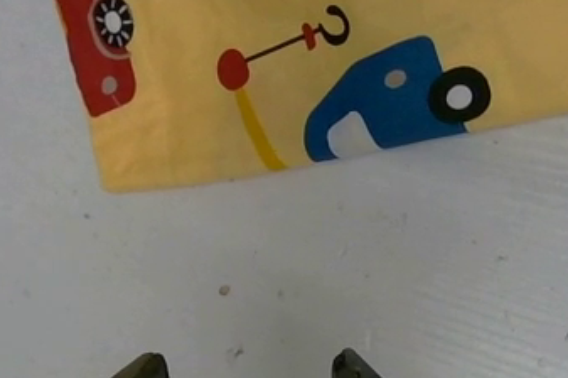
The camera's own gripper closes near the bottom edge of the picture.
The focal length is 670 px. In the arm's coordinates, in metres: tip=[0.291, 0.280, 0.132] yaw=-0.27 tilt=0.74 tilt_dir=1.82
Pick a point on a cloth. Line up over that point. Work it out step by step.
Cloth: pixel (265, 19)
Spot straight below the gripper: (376, 267)
Error right in the picture ≈ -0.037 m
Error up in the picture ≈ 0.085 m
Picture right, in the arm's axes = (cos(yaw), sin(yaw)) = (cos(-0.27), sin(-0.27)) = (0.964, -0.267)
Picture up, in the arm's axes = (-sin(yaw), cos(yaw)) = (0.267, 0.964)
Move = error right × picture right + error up × picture up = -0.037 × (0.964, -0.267) + 0.085 × (0.267, 0.964) = (-0.013, 0.092) m
Goal = tip + move = (0.291, 0.280) + (-0.013, 0.092) = (0.278, 0.372) m
Length of the move = √((-0.013)² + 0.092²) = 0.093 m
Already lined up (within 0.02 m)? 0.093 ≥ 0.02, so no
